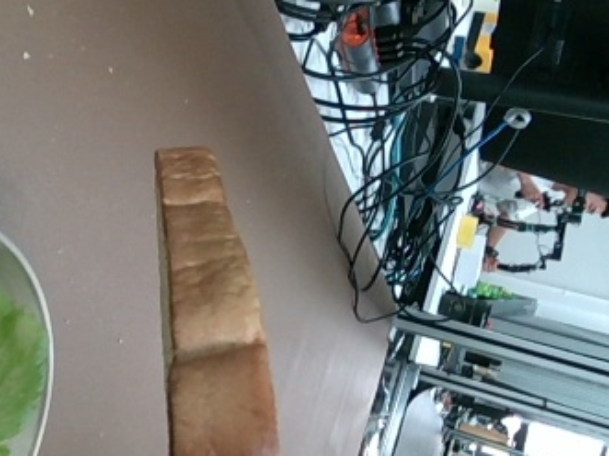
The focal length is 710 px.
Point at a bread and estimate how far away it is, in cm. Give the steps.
Pixel: (223, 431)
Opposite edges: (167, 380), (269, 375)
Span in the image = √((269 - 167)² + (380 - 375)²) = 102 px
Actual span ≈ 1.8 cm
Distance from the camera = focal length · actual span / span in the image = 710 · 1.8 / 102 = 12.5 cm
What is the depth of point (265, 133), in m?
0.597
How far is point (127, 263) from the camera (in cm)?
44.2
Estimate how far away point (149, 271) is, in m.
0.468
